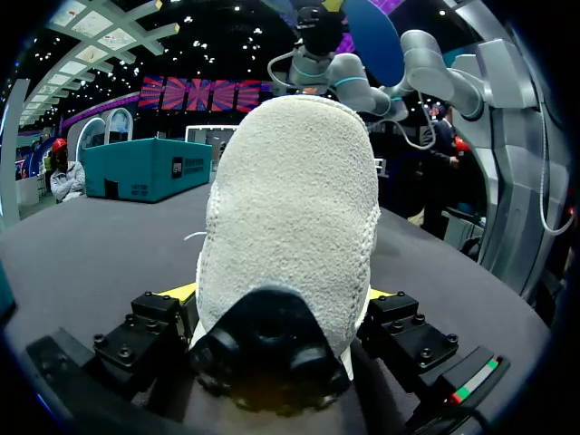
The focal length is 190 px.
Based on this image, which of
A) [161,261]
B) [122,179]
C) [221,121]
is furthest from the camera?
[221,121]

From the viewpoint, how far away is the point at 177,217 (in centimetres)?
29.3

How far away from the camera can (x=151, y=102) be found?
3.79 meters

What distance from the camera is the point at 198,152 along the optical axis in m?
0.55

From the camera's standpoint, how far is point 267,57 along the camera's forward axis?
14.407ft

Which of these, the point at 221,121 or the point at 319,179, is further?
the point at 221,121

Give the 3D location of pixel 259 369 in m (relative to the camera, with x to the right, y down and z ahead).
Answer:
(-0.007, 0.045, 0.043)

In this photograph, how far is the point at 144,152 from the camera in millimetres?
315

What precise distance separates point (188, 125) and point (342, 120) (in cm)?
577.0

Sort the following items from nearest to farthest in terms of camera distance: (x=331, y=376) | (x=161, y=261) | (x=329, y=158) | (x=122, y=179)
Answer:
(x=331, y=376), (x=329, y=158), (x=161, y=261), (x=122, y=179)

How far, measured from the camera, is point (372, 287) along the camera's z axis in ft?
0.53

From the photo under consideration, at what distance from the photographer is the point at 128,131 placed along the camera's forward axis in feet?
12.25

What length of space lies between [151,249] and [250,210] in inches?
7.46

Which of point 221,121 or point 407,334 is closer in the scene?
point 407,334

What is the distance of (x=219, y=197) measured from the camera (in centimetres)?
6.7

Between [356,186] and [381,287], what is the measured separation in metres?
0.14

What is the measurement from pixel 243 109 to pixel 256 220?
5.86 meters

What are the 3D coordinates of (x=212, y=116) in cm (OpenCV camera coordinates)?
(-200.0, -284.4, 463.9)

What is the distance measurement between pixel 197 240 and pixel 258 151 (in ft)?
0.64

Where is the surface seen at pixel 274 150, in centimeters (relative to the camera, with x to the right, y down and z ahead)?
(-0.3, -2.3, 6.4)

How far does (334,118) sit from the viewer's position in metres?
0.07

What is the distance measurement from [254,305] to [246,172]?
0.144 ft

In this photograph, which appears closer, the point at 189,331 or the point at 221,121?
the point at 189,331
